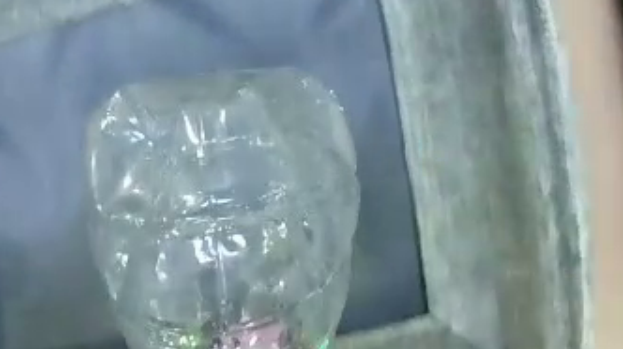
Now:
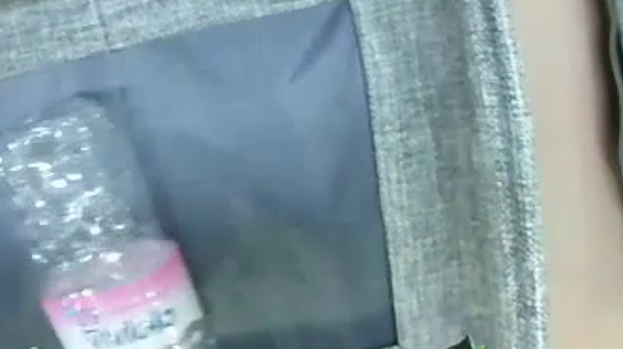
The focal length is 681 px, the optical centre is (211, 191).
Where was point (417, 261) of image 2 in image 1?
[446, 222]
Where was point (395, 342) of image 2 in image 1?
[425, 311]
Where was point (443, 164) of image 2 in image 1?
[469, 116]
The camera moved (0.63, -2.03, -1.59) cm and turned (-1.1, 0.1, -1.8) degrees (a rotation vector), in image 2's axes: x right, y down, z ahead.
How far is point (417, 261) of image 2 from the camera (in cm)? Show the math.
Match in image 1: (446, 222)
Lens distortion: too large to triangulate
Depth by eye ≈ 28.1 cm
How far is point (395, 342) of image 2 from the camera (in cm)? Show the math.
Match in image 1: (425, 311)
Lens distortion: too large to triangulate
Depth by eye ≈ 29.5 cm
